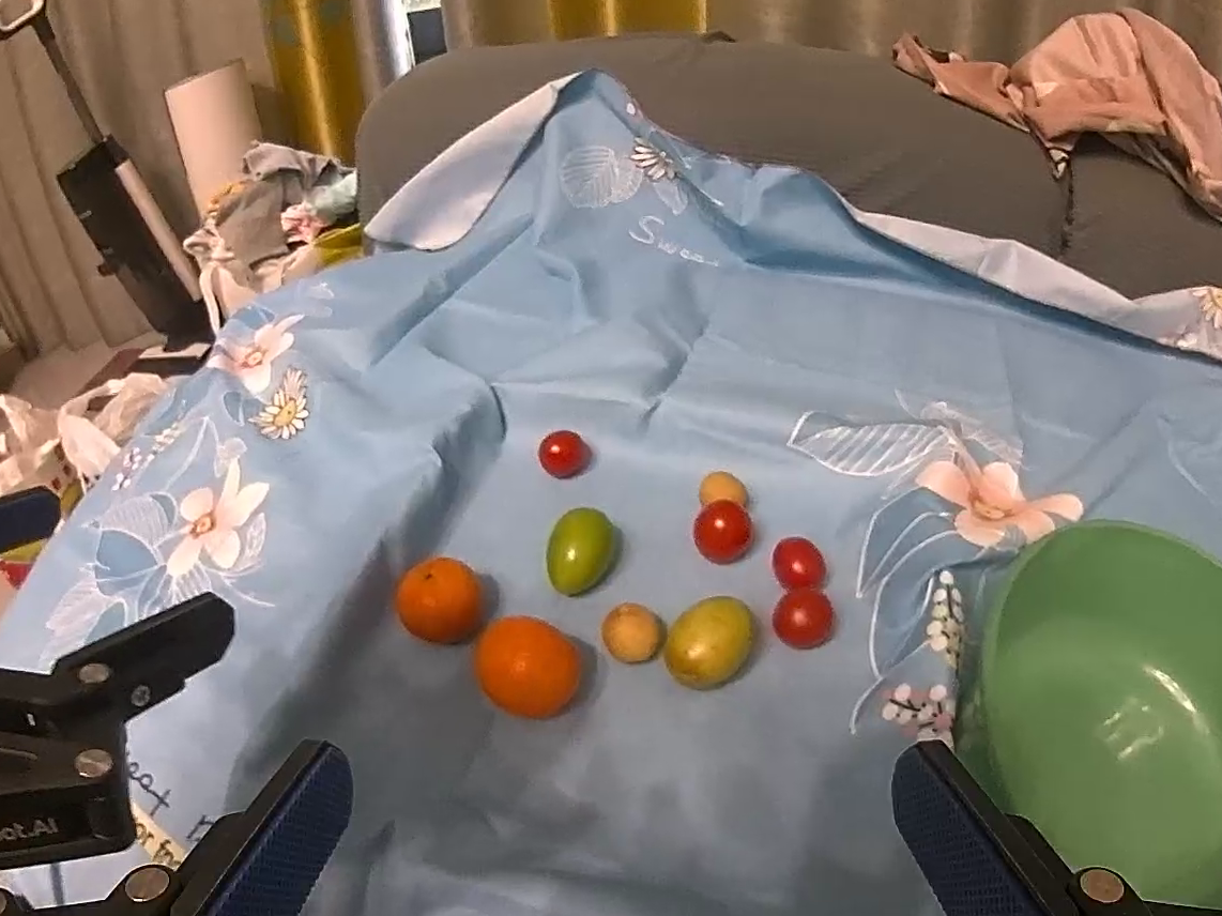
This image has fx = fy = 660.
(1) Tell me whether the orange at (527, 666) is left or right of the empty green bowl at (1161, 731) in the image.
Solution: left
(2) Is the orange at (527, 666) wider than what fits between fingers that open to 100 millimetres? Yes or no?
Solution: no
